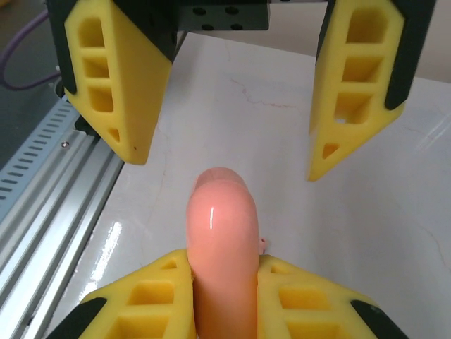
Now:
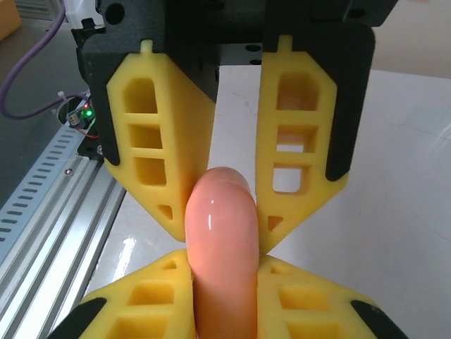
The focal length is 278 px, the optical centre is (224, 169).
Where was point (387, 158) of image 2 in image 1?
[377, 153]
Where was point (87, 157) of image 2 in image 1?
[83, 132]
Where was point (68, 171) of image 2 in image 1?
[65, 144]
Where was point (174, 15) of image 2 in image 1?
out of view
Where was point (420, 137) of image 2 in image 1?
[409, 135]
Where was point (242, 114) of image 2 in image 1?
[239, 101]
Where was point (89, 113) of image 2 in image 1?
hidden
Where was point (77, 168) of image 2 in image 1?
[74, 142]
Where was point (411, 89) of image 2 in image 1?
hidden
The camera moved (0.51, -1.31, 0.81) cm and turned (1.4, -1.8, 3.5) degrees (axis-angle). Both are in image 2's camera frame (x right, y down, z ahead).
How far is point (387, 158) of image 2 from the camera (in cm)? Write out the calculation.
In image 1: (377, 153)
Lens distortion: small
Corrected for the turn = (377, 153) rotated by (-1.4, 1.8, -3.5) degrees = (387, 150)
Disparity in y = 150 - 158 = -8 px, too small to triangulate
Depth ~ 41.8 cm
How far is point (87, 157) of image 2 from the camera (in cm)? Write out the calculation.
In image 1: (83, 132)
Lens distortion: small
Corrected for the turn = (83, 132) rotated by (-1.4, 1.8, -3.5) degrees = (92, 148)
Disparity in y = 148 - 157 = -9 px, too small to triangulate
Depth ~ 38.0 cm
